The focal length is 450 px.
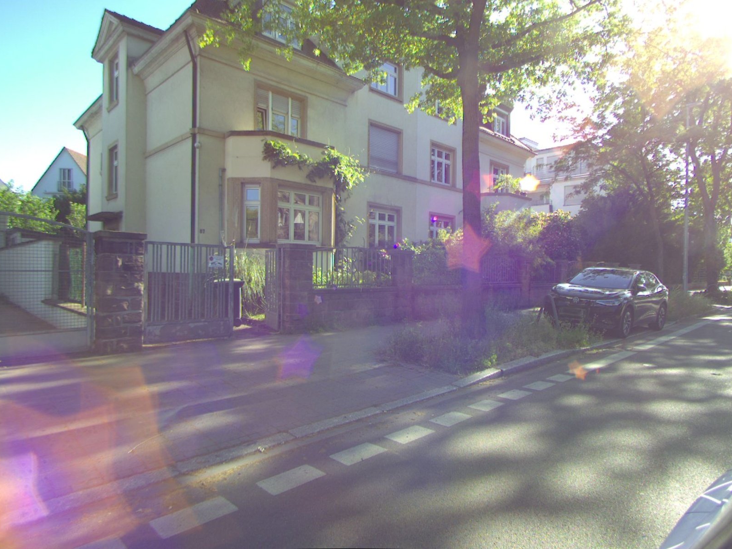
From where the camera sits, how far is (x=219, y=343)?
305 inches

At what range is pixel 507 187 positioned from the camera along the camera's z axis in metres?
25.7

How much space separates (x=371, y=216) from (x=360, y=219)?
10.7ft

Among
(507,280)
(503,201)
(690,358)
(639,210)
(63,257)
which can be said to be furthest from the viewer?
(639,210)

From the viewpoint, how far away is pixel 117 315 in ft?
22.5

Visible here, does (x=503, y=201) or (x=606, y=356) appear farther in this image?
(x=503, y=201)

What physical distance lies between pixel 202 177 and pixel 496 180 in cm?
1595

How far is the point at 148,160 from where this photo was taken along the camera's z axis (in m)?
15.8

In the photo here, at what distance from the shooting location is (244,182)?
43.7ft

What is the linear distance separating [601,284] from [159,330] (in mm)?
10172

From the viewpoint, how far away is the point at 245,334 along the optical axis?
8915mm

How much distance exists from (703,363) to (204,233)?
11862 mm

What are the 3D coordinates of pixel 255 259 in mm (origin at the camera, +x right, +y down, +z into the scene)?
(-3194, -423, 13037)

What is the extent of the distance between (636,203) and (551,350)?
23628 millimetres

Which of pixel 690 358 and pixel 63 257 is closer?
pixel 690 358

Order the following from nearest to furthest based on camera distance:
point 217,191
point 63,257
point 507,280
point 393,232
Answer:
point 63,257 < point 217,191 < point 507,280 < point 393,232

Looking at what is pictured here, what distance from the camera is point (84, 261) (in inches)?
323

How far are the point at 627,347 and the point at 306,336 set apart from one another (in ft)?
21.4

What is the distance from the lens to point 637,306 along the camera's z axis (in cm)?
1114

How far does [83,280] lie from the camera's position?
8.20 m

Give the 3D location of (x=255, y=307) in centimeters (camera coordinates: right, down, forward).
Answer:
(-291, 83, 1183)

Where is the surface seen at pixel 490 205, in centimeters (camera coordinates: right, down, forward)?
(628, -338, 2318)

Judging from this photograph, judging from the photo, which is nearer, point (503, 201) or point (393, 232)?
point (393, 232)
